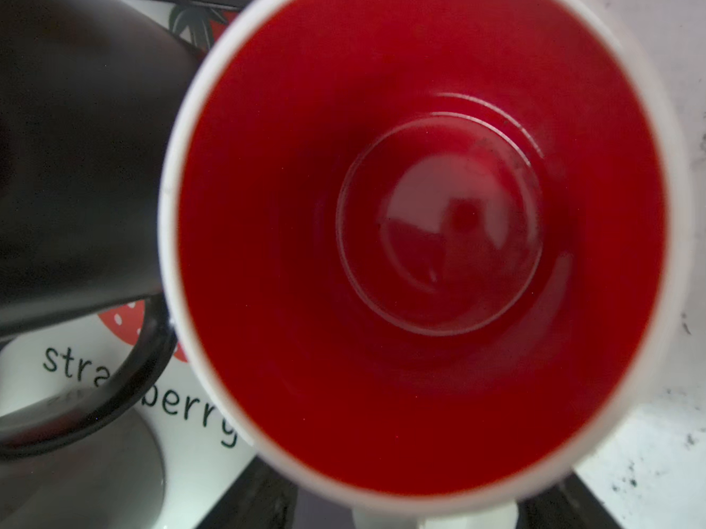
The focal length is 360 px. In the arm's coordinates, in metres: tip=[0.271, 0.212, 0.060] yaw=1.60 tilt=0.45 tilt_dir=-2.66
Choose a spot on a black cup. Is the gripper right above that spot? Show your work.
Black cup: at (50, 79)
Where the gripper would land: (428, 365)
Offset right in the image ≈ -0.052 m
Offset up in the image ≈ 0.078 m
Image right, in the arm's axes = (cos(yaw), sin(yaw)) = (cos(1.60), sin(1.60)) = (-0.029, 1.000)
Image up, in the arm's axes = (-sin(yaw), cos(yaw)) = (-1.000, -0.029)
Move = offset right * image right + offset up * image up = -0.052 * (-0.029, 1.000) + 0.078 * (-1.000, -0.029) = (-0.076, -0.054) m
Target = tip + move = (0.271, 0.212) + (-0.076, -0.054) = (0.195, 0.158) m
Length of the move = sqrt((-0.076)^2 + (-0.054)^2) = 0.093 m
Lined up (within 0.02 m)? 0.093 >= 0.02, so no
